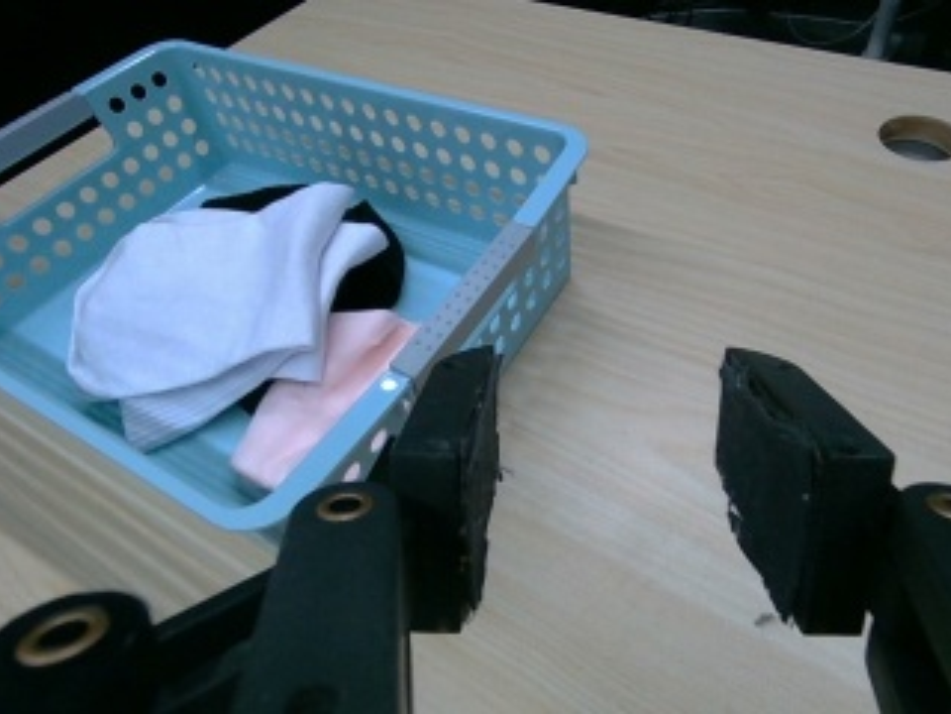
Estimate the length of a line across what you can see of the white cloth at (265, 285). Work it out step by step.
Real size ≈ 16.2 cm
Opposite edges: (69, 368), (384, 236)
Size in the image = √((384 - 69)² + (368 - 236)²) = 342 px
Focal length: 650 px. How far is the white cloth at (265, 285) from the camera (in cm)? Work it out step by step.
Depth = focal length · real size / size in the image = 650 · 16.2 / 342 = 30.8 cm
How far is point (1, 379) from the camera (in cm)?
22.3
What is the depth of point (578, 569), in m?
0.248
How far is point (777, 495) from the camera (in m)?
0.079
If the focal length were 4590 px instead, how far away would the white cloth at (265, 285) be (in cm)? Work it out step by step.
Depth = focal length · real size / size in the image = 4590 · 16.2 / 342 = 217.4 cm
